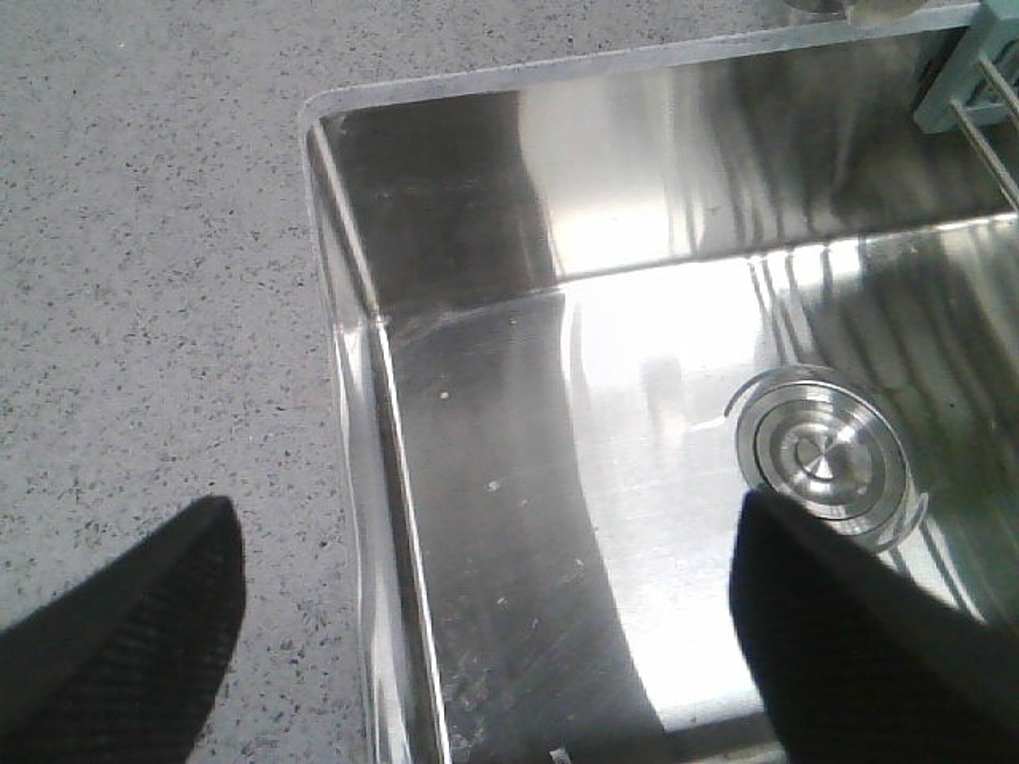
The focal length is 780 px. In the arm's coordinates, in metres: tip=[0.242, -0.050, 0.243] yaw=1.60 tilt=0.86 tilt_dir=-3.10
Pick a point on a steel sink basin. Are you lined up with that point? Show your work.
Steel sink basin: pixel (526, 479)
Going straight down, the gripper lands at: (473, 704)
Offset right in the image ≈ 0.033 m
Offset up in the image ≈ 0.133 m
Image right, in the arm's axes = (cos(yaw), sin(yaw)) = (cos(1.60), sin(1.60)) = (-0.029, 1.000)
Image up, in the arm's axes = (-sin(yaw), cos(yaw)) = (-1.000, -0.029)
Move = offset right · image right + offset up · image up = 0.033 · (-0.029, 1.000) + 0.133 · (-1.000, -0.029) = (-0.134, 0.029) m
New position = tip + move = (0.242, -0.050) + (-0.134, 0.029) = (0.108, -0.021) m
Distance to move = √((-0.134)² + 0.029²) = 0.137 m
Lined up (within 0.02 m)? 0.137 ≥ 0.02, so no
